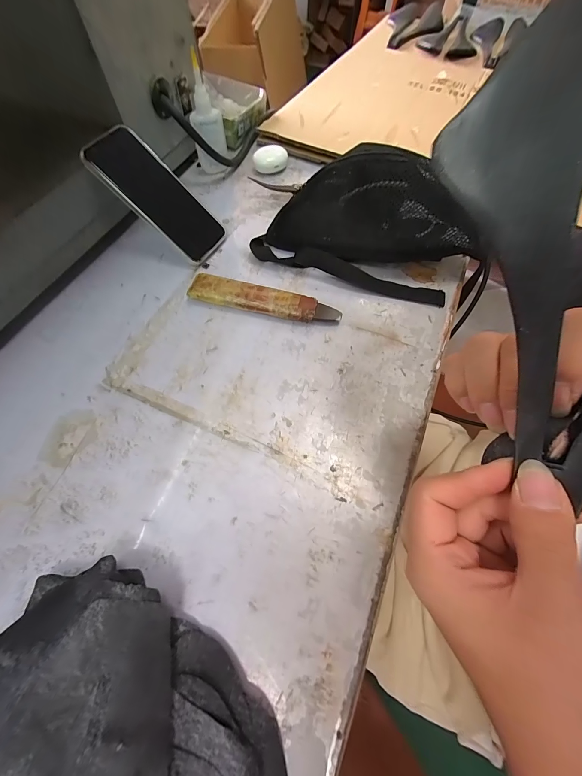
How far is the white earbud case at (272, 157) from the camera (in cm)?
47.5
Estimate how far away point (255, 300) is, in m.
0.349
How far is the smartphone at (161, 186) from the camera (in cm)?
36.5
